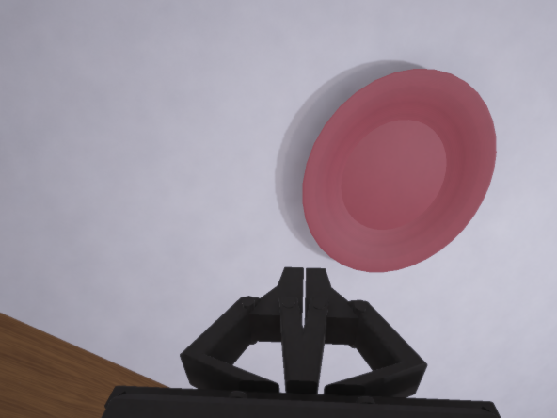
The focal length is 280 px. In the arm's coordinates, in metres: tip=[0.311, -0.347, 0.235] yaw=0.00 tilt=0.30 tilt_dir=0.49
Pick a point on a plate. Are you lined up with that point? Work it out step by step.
Plate: at (399, 170)
Spot straight below the gripper: (260, 163)
Error right in the image ≈ 0.168 m
Error up in the image ≈ -0.016 m
Image right, in the arm's axes = (cos(yaw), sin(yaw)) = (cos(0.00), sin(0.00)) = (1.000, 0.000)
Image up, in the arm's axes = (-sin(yaw), cos(yaw)) = (0.000, 1.000)
Move = error right × image right + error up × image up = 0.168 × (1.000, 0.000) + (-0.016) × (0.000, 1.000) = (0.168, -0.016) m
New position = tip + move = (0.311, -0.347) + (0.168, -0.016) = (0.479, -0.363) m
Distance to move = √(0.168² + (-0.016)²) = 0.169 m
Lined up (within 0.02 m)? 0.169 ≥ 0.02, so no
